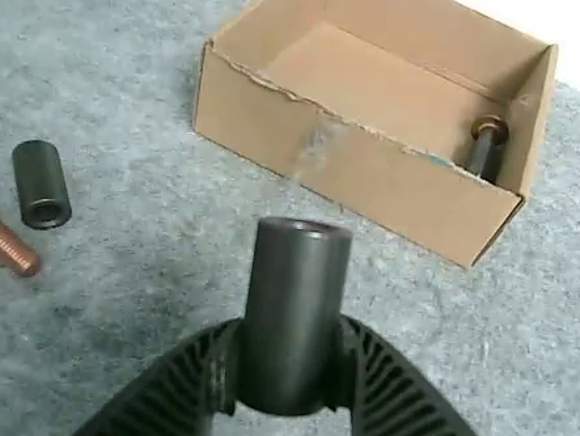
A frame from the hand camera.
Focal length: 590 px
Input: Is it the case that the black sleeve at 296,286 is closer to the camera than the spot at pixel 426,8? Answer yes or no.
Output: yes
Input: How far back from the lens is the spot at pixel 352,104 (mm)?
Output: Depth: 333 millimeters.
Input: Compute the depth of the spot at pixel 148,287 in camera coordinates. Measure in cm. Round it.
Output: I'd estimate 23 centimeters.
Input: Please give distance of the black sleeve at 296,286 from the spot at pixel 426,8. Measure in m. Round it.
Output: Around 0.29 meters, point to point.
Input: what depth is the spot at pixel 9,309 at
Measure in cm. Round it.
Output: Roughly 21 centimeters.
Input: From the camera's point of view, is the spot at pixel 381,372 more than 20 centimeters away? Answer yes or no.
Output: no
